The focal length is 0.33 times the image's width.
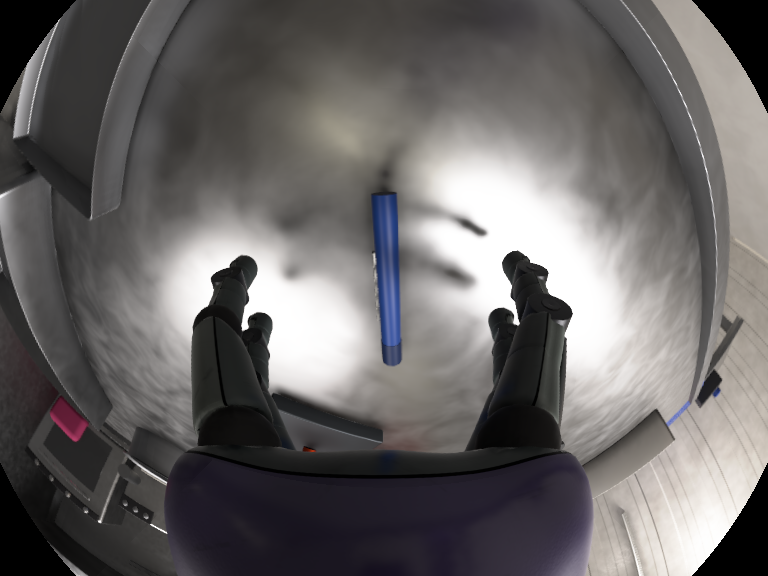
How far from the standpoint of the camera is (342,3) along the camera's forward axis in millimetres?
74

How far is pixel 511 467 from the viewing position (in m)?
0.028

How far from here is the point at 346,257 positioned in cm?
15.4

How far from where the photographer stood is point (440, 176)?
0.424 feet

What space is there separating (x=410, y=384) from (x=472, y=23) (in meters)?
0.272

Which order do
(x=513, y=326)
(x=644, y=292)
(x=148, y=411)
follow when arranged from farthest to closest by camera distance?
(x=148, y=411)
(x=644, y=292)
(x=513, y=326)

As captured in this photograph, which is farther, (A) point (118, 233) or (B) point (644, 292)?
(B) point (644, 292)

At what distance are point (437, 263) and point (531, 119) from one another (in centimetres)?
11.0

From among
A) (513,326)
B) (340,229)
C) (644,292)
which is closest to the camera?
(513,326)

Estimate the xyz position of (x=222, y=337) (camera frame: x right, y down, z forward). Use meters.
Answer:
(-0.046, 0.014, 0.061)

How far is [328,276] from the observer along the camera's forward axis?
0.525 feet

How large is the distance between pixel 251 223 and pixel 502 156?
156 mm

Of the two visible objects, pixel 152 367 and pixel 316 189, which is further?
pixel 152 367

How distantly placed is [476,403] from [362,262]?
19.5 cm

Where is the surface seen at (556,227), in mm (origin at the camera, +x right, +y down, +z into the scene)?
(118, -41, 142)

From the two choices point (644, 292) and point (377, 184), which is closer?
point (377, 184)

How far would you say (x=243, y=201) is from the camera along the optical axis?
5.23 inches

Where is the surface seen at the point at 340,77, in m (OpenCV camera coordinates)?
(-0.023, -0.111, 0.100)

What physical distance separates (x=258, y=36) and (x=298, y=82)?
46 mm

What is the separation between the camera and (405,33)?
0.283 ft

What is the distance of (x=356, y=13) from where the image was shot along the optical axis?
78 mm

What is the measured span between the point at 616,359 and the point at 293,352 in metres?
0.380

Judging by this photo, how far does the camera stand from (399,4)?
0.075 metres
